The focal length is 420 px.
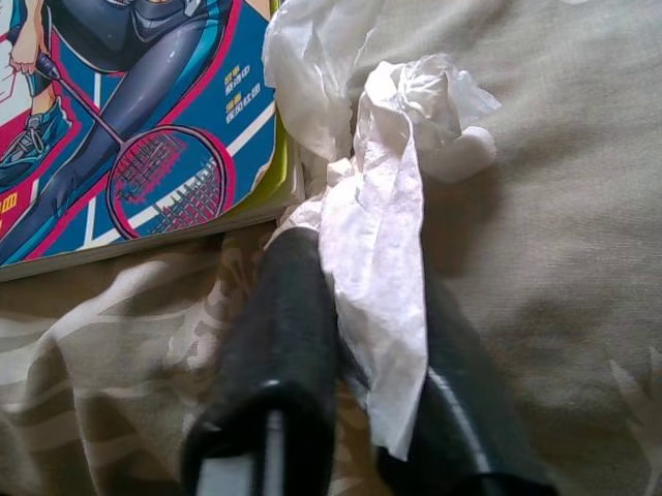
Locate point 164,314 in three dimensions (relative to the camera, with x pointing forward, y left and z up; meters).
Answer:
(0.107, 0.043, -0.018)

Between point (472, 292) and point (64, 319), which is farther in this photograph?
point (64, 319)

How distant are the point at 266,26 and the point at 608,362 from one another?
0.369ft

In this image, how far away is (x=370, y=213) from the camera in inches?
3.58

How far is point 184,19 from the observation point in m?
0.121

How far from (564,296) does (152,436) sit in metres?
0.107

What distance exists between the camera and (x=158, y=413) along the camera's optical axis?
0.354ft

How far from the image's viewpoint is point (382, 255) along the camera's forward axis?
0.080m

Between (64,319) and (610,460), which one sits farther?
(64,319)

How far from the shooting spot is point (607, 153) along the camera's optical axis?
3.57 inches

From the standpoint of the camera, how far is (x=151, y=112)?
0.116 m

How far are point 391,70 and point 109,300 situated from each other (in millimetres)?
97

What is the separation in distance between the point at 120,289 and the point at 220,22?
0.079m

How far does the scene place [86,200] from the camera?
115 mm

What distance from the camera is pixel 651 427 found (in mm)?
86

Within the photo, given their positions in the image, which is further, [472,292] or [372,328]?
[472,292]

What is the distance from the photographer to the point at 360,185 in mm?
99

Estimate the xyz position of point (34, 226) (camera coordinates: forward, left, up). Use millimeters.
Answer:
(118, 85, 5)

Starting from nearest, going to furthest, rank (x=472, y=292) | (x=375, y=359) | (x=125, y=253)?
(x=375, y=359) < (x=472, y=292) < (x=125, y=253)

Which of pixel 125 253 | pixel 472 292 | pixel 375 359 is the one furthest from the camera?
pixel 125 253

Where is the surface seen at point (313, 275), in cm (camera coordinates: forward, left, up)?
(8.0, 0.3, -0.6)

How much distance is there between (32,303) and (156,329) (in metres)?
0.043

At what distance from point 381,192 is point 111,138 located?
80 millimetres
